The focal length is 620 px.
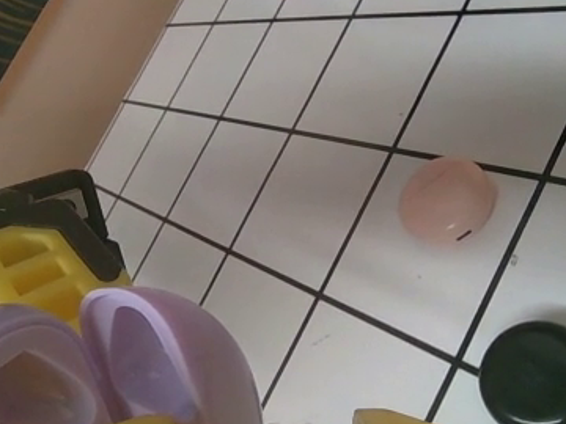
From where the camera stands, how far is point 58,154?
72.1 centimetres

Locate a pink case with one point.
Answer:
(448,201)

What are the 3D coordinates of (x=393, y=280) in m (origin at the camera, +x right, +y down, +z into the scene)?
(0.060, 0.037, 0.344)

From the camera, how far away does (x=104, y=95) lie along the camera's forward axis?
73.5 centimetres

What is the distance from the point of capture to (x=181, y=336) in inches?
3.25

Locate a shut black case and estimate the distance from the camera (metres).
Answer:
(538,379), 0.253 metres

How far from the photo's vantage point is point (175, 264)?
0.488m

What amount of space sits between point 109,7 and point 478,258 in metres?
0.574

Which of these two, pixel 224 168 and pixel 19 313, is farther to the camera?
pixel 224 168

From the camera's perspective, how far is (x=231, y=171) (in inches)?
19.35

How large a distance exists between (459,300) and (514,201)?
0.057 m

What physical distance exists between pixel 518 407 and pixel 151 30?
0.608 meters

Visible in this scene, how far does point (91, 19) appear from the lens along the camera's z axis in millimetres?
716

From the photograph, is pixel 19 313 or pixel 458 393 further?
pixel 458 393

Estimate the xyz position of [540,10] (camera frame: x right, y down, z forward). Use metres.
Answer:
(0.145, -0.114, 0.358)

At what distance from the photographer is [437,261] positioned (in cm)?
33.1

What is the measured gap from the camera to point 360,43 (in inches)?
17.89

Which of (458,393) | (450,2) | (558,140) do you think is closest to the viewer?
(458,393)

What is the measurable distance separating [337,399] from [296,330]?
55 mm
